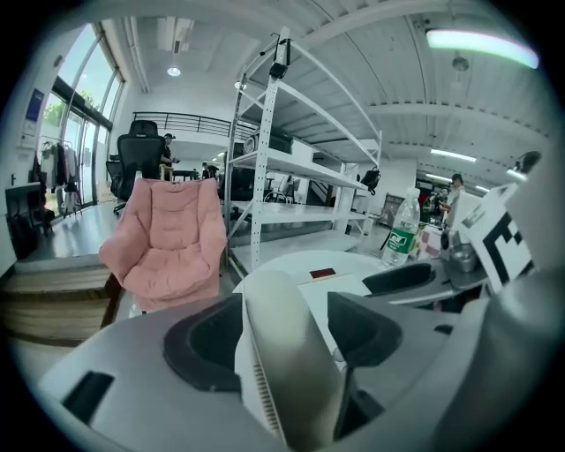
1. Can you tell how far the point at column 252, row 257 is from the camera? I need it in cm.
From the look of it, the point at column 252, row 257 is 75.3 centimeters from the camera.
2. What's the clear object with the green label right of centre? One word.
Bottle
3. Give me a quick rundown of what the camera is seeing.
Fisheye wrist view of a bright workshop or office with a white metal shelving rack in the middle and a pink padded chair to its left. The gripper is in the foreground with a pale, rounded object between its black fingers, over a white round surface with a plastic bottle on it. There are tall windows and hanging clothes on the left, and a few people in the background.
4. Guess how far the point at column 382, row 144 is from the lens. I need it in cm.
In this image, the depth of the point at column 382, row 144 is roughly 329.1 centimeters.
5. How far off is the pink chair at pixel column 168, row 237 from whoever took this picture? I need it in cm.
The depth of the pink chair at pixel column 168, row 237 is 71.8 centimeters.
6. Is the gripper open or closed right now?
Closed on an object
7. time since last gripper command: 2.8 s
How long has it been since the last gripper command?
It has been 2.8 s since the last gripper command.
